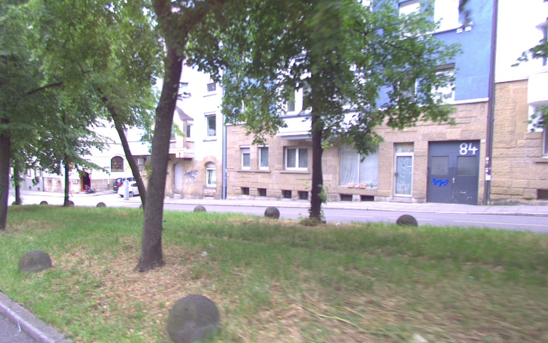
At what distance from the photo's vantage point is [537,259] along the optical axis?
4.65 meters

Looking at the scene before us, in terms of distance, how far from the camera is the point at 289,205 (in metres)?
19.1

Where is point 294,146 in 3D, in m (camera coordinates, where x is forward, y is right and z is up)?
(21.88, 1.22, 1.45)

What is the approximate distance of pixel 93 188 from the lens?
4071 centimetres

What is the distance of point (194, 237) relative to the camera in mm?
7219

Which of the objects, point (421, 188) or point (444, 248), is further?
point (421, 188)

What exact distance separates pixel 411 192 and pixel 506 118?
4885 millimetres

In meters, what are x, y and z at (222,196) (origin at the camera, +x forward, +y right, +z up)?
(25.42, -3.74, -1.73)

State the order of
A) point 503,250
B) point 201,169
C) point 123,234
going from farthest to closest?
point 201,169 > point 123,234 > point 503,250

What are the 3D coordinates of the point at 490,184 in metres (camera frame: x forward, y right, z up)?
(15.52, 9.05, -0.55)

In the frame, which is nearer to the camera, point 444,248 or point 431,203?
point 444,248

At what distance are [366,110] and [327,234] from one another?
310 cm

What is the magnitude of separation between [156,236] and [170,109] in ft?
10.2

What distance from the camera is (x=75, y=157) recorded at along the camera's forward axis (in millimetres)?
16397

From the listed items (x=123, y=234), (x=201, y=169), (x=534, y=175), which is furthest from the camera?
(x=201, y=169)

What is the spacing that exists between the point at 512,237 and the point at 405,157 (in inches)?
488

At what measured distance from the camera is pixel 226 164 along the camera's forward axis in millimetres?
25123

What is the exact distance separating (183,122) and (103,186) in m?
20.9

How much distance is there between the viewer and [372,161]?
19137 millimetres

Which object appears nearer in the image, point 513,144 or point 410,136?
point 513,144

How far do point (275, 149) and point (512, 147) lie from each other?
12.1 m

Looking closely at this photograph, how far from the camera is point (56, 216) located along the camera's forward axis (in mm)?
13523

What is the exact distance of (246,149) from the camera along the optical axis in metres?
24.3
